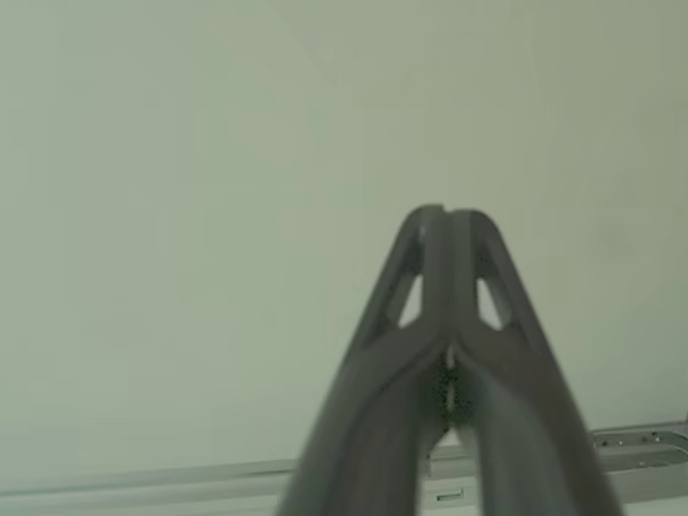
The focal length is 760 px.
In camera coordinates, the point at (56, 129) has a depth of 83.4 cm.
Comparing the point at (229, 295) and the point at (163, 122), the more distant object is the point at (229, 295).
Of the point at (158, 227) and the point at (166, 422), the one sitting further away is the point at (166, 422).
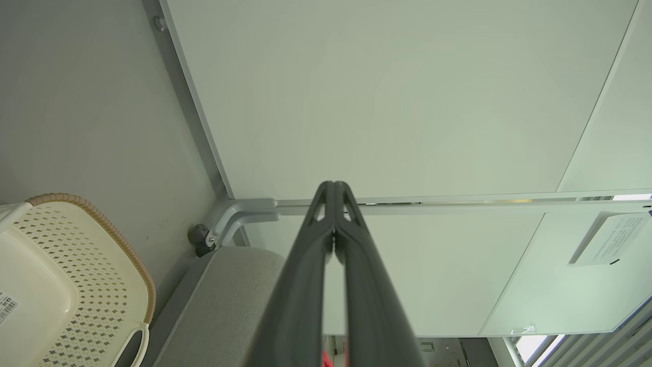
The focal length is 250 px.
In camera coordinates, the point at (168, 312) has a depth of 58.8 cm.
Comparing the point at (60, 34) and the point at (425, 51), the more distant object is the point at (425, 51).
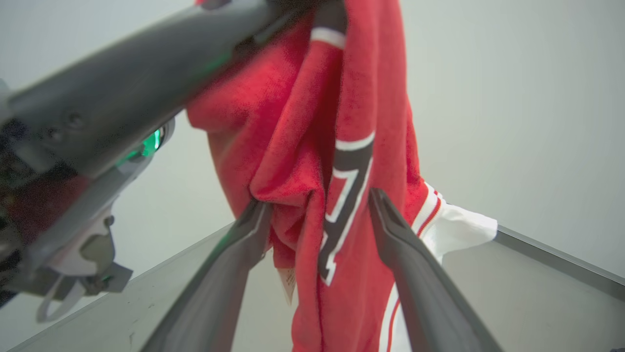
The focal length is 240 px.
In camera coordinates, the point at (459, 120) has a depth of 62.9 cm.
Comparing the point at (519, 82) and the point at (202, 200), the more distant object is the point at (202, 200).
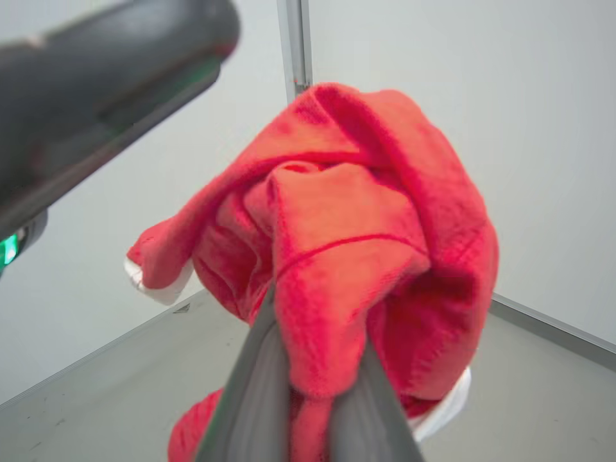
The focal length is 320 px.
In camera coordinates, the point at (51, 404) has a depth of 60.6 cm.
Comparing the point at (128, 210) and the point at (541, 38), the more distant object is the point at (128, 210).
